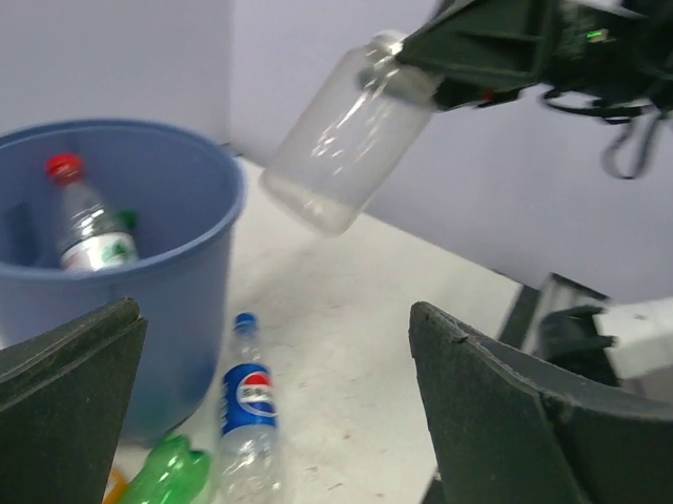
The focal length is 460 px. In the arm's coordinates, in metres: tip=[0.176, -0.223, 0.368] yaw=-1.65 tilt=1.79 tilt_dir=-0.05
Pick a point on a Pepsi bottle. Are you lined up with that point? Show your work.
Pepsi bottle: pixel (249, 462)
Going straight down, the gripper lands: below the picture
Offset right in the picture ≈ 0.007 m
Offset up in the picture ≈ 0.114 m
Picture right, in the arm's axes = (cos(yaw), sin(yaw)) = (cos(-1.65), sin(-1.65)) = (-0.079, -0.997)
Picture up, in the arm's axes = (-sin(yaw), cos(yaw)) = (0.997, -0.079)
Move = offset right × picture right + offset up × picture up = 0.007 × (-0.079, -0.997) + 0.114 × (0.997, -0.079) = (0.113, -0.016) m
New position = tip + move = (0.176, -0.223) + (0.113, -0.016) = (0.289, -0.239) m
Length of the move = √(0.113² + (-0.016)²) = 0.114 m
Lined up (within 0.02 m)? 0.114 ≥ 0.02, so no
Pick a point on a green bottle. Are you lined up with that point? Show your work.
Green bottle: pixel (168, 482)
Going straight down, the gripper lands: below the picture
Offset right in the picture ≈ -0.064 m
Offset up in the picture ≈ 0.086 m
Picture right, in the arm's axes = (cos(yaw), sin(yaw)) = (cos(-1.65), sin(-1.65)) = (-0.079, -0.997)
Picture up, in the arm's axes = (-sin(yaw), cos(yaw)) = (0.997, -0.079)
Move = offset right × picture right + offset up × picture up = -0.064 × (-0.079, -0.997) + 0.086 × (0.997, -0.079) = (0.091, 0.057) m
New position = tip + move = (0.176, -0.223) + (0.091, 0.057) = (0.267, -0.166) m
Length of the move = √(0.091² + 0.057²) = 0.107 m
Lined up (within 0.02 m)? 0.107 ≥ 0.02, so no
